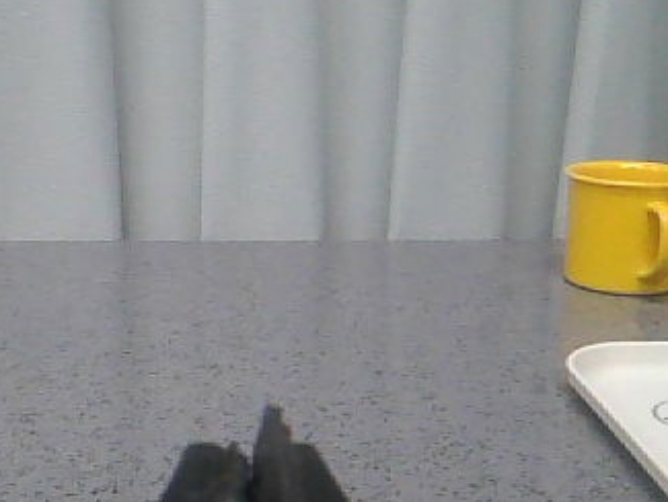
Question: Depth estimate for the point at (95,182), please.
Options: 43.8 inches | 27.2 inches
Answer: 27.2 inches

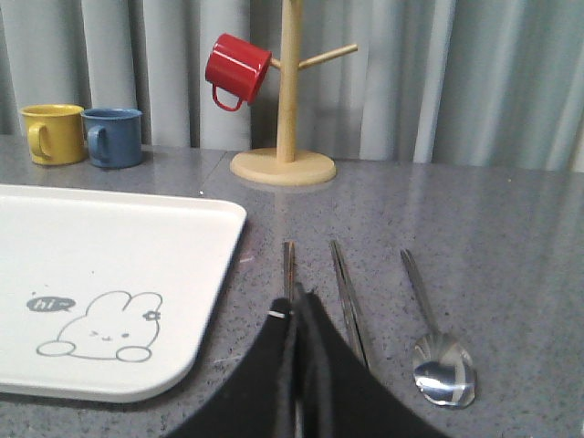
Question: Depth estimate for the point at (100,179), please.
Options: 21.8 inches | 11.8 inches
Answer: 21.8 inches

